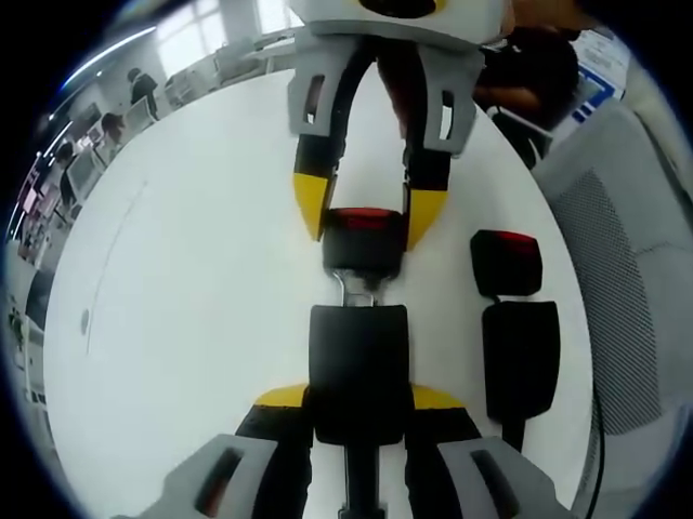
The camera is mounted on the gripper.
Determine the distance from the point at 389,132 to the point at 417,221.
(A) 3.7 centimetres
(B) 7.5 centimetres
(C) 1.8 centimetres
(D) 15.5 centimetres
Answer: D
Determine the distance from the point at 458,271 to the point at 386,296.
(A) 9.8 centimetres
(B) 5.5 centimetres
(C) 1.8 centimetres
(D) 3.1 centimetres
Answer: B
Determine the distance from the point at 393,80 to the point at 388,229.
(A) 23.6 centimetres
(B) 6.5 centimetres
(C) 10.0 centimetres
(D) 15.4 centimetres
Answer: C
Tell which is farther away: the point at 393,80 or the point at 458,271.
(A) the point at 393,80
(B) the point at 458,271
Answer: B
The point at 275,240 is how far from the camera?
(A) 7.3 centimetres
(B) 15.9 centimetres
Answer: B
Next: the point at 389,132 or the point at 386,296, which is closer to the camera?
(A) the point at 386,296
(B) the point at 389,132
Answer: A
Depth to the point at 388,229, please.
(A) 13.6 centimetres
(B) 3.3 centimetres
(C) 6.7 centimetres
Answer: A
